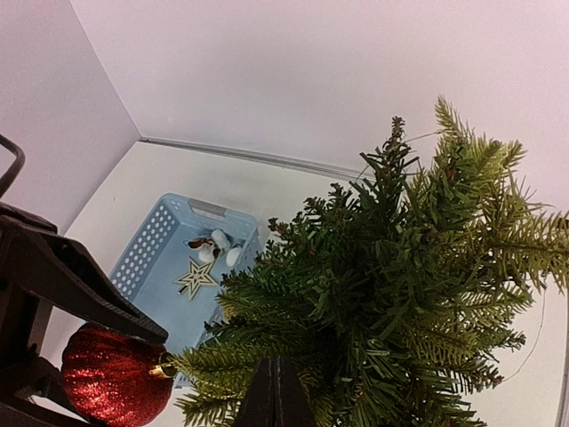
Suppose the tree gets bumped leftward in the photo. Does that move it toward the centre? Answer: yes
If a wiper moved rightward across the whole photo, which would it pass later, the tree or the red glitter ball? Answer: the tree
Because of the red glitter ball, which side of the frame is the risky lane, left or right? Answer: left
